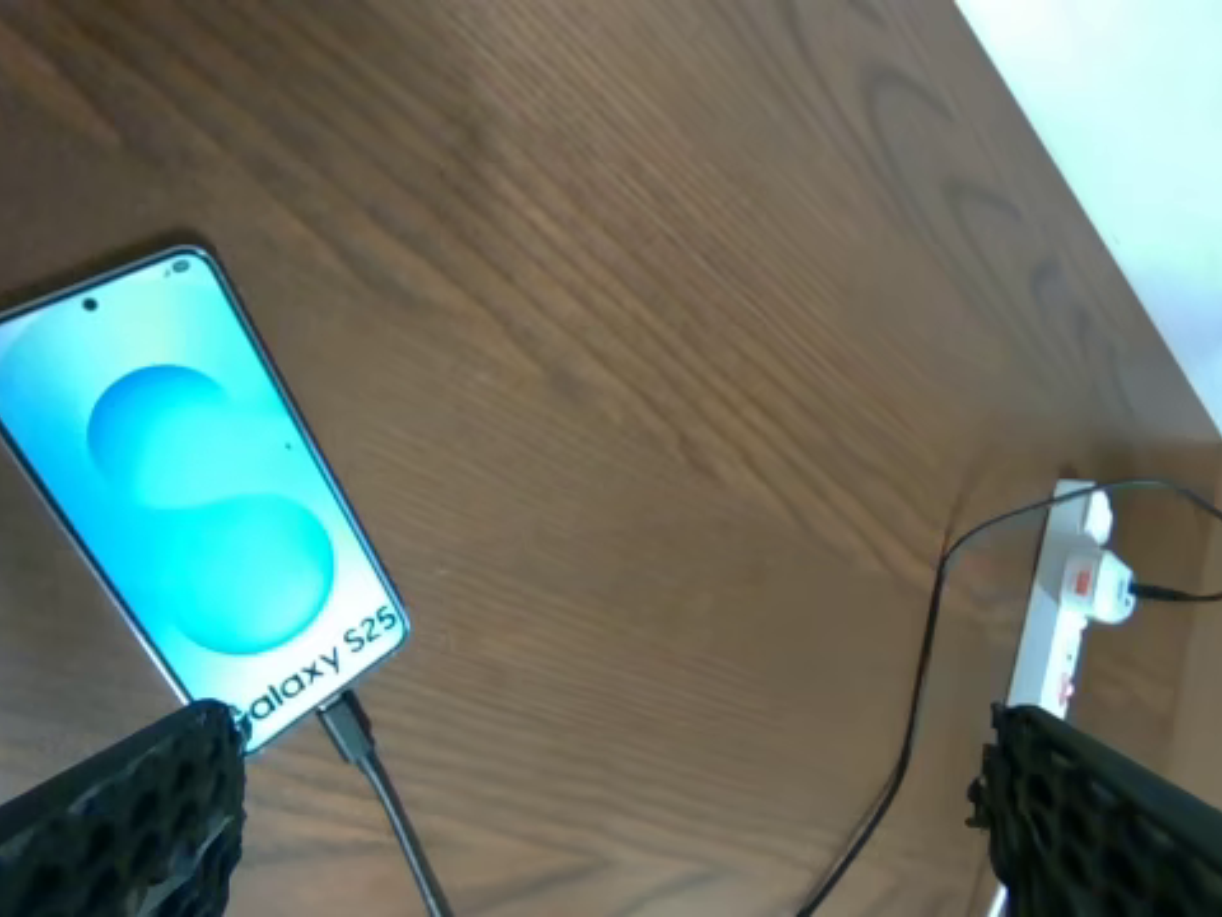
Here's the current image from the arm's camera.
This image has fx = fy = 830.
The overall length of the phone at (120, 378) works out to 0.143 meters.
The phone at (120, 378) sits 0.227 meters from the camera.
